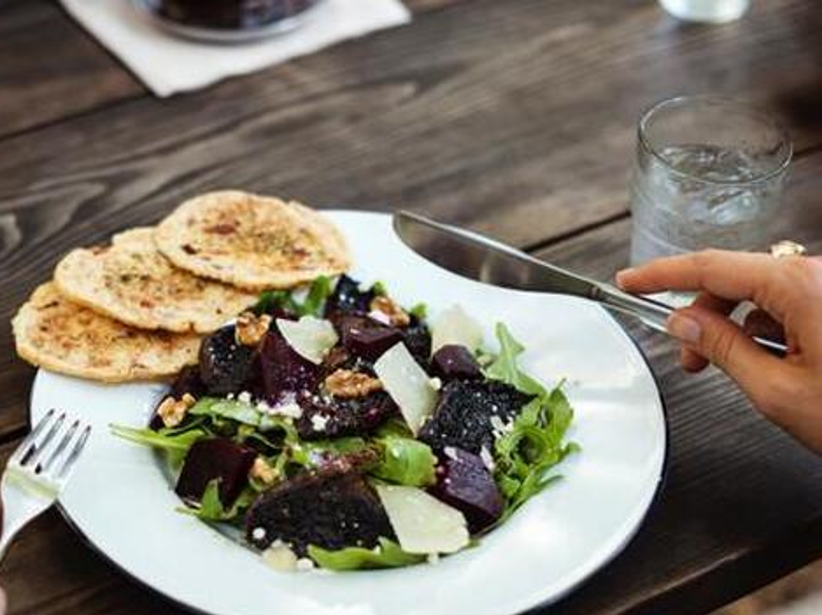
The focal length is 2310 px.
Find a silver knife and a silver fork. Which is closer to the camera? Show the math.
Silver knife: at (523, 270), depth ≈ 107.4 cm
Silver fork: at (34, 482), depth ≈ 97.4 cm
Compare the depths: 97.4 < 107.4
Closer to the camera: silver fork
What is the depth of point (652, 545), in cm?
98.3
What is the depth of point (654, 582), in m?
0.966
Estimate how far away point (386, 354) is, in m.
1.012
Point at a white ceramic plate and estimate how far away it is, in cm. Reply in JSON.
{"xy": [405, 594], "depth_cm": 93.0}
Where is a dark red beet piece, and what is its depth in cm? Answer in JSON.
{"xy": [318, 514], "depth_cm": 95.3}
